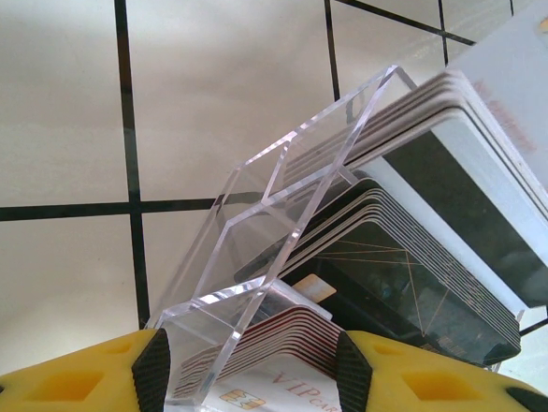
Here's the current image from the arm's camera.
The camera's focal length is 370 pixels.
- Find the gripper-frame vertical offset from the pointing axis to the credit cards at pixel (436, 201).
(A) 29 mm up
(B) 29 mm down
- (A)
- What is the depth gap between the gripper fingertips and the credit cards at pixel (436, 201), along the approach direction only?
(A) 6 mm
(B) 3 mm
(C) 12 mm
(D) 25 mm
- (D)
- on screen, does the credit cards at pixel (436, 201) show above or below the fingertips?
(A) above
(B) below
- (A)
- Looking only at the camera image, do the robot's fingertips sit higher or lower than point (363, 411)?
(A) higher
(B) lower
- (A)
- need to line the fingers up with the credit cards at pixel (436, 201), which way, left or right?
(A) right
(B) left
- (A)
